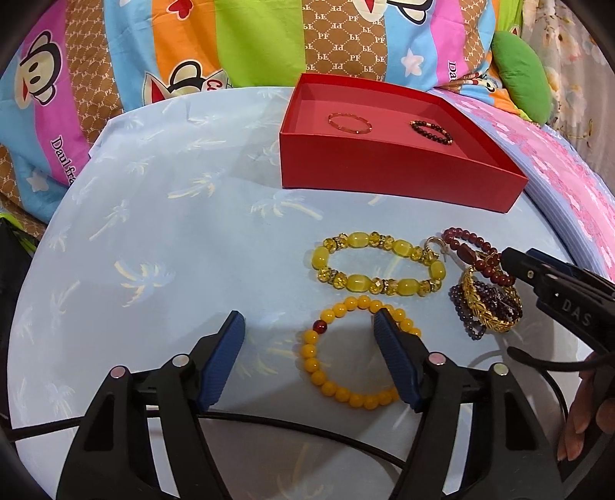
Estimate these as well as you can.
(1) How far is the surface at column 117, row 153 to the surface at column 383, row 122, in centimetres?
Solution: 39.4 cm.
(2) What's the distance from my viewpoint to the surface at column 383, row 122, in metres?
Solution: 0.287 m.
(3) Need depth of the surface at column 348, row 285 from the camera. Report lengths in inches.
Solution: 5.3 in.
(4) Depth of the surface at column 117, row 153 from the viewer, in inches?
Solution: 9.6 in.
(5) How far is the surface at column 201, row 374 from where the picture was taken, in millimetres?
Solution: 67 mm.
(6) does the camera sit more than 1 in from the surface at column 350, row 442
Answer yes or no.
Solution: Yes.
